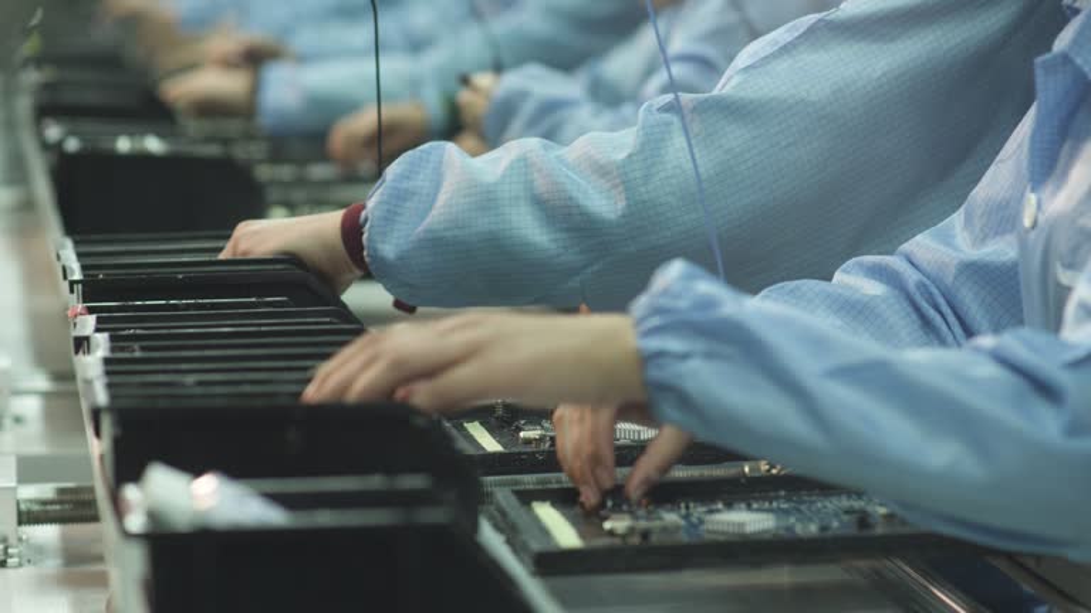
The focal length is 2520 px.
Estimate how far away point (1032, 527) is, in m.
1.19
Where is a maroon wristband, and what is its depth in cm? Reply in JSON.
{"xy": [358, 246], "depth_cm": 165.0}
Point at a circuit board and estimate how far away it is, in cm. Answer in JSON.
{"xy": [705, 527], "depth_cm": 124.3}
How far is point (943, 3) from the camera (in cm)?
169.3
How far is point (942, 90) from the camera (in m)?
1.70
